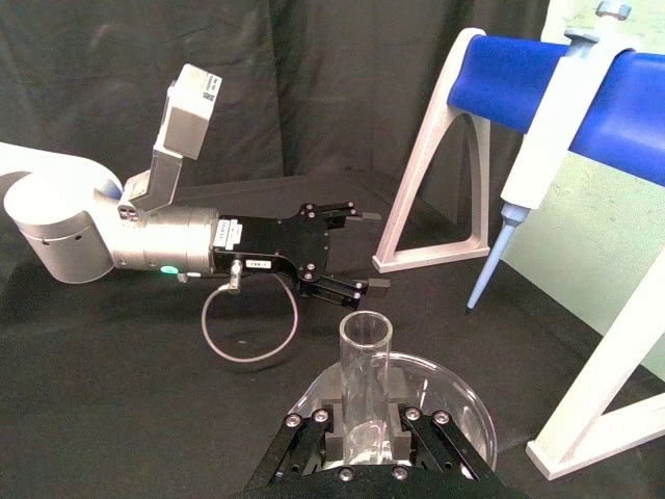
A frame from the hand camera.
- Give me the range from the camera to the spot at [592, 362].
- ~26.8 cm
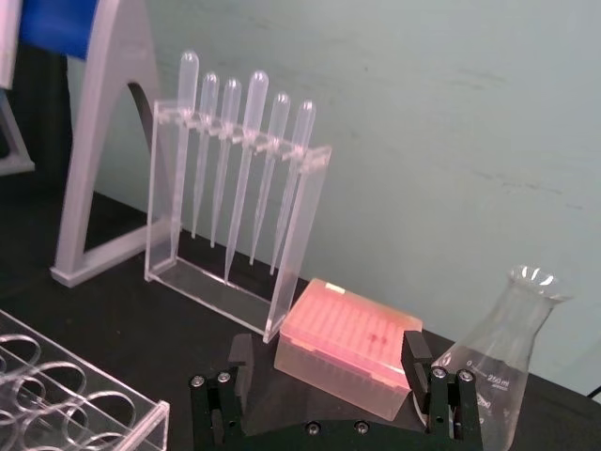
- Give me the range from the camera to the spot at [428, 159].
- ~64.4 cm
